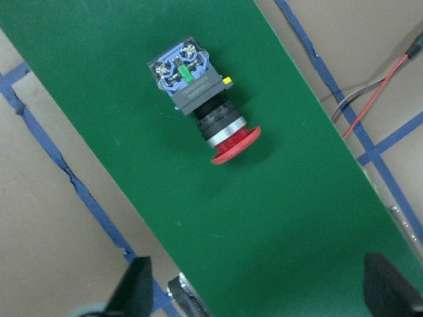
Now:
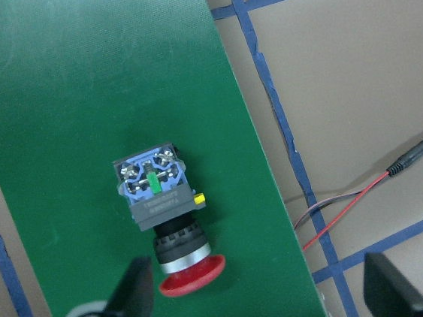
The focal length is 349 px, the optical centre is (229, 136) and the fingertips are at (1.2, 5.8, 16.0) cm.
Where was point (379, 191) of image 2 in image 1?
[402, 74]
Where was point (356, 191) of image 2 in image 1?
[380, 80]
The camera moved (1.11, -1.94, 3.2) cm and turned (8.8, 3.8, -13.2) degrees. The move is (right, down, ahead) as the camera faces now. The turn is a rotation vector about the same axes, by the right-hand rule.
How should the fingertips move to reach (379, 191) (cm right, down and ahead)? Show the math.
Match in image 1: (402, 74)
Lens distortion: small
Without the rotation = (402, 74) rotated by (-8.8, -3.8, 13.2) degrees = (376, 166)
Shift in y = 166 − 191 = -25 px
Pixels from centre = 166 − 136 = 30 px
Depth = (focal length × move down − pixels from centre × move ahead) / shift = (349 × (-1.94) − 30 × 3.2) / (-25) = (-677.06 − 96) / (-25) = -773.06 / (-25) = 30.9 cm
Right of the camera = (x − centre x) × depth / focal length = (379 − 229) × 30.9 / 349 = 13.3 cm
Down from the camera = (y − centre y) × depth / focal length = (191 − 136) × 30.9 / 349 = 4.9 cm
Offset = (right, down, depth) − fingertips = (13.3, 4.9, 30.9) − (1.2, 5.8, 16.0) = (12.1, -0.9, 14.9) cm
Would closing now pinch that exact spot? no
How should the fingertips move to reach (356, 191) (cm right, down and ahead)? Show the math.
Match in image 1: (380, 80)
Lens distortion: small
Without the rotation = (380, 80) rotated by (-8.8, -3.8, 13.2) degrees = (355, 166)
Shift in y = 166 − 191 = -25 px
Pixels from centre = 166 − 136 = 30 px
Depth = (focal length × move down − pixels from centre × move ahead) / shift = (349 × (-1.94) − 30 × 3.2) / (-25) = (-677.06 − 96) / (-25) = -773.06 / (-25) = 30.9 cm
Right of the camera = (x − centre x) × depth / focal length = (356 − 229) × 30.9 / 349 = 11.2 cm
Down from the camera = (y − centre y) × depth / focal length = (191 − 136) × 30.9 / 349 = 4.9 cm
Offset = (right, down, depth) − fingertips = (11.2, 4.9, 30.9) − (1.2, 5.8, 16.0) = (10.0, -0.9, 14.9) cm
Would closing now pinch that exact spot? no
